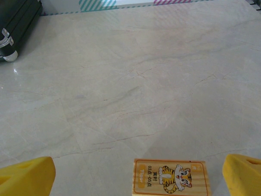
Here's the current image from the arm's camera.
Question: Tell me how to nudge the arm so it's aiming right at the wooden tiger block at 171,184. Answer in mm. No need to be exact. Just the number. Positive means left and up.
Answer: (-27, -45)

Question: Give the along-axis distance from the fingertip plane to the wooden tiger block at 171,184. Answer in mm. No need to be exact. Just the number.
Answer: 22

